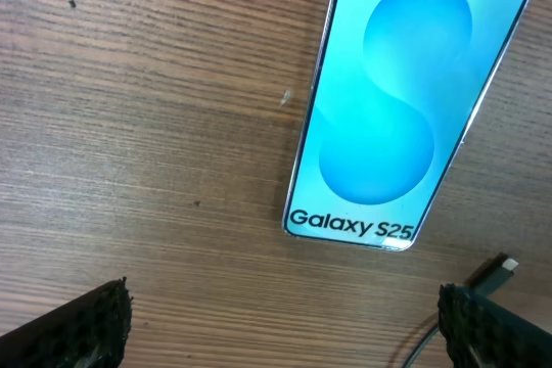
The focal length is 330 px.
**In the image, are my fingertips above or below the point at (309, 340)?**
In the image, the fingertips are above the point at (309, 340).

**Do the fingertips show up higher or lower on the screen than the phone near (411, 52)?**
In the photo, the fingertips appear lower than the phone near (411, 52).

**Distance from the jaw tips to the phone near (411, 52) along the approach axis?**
Looks like 66 millimetres.

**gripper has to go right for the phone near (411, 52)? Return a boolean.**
True

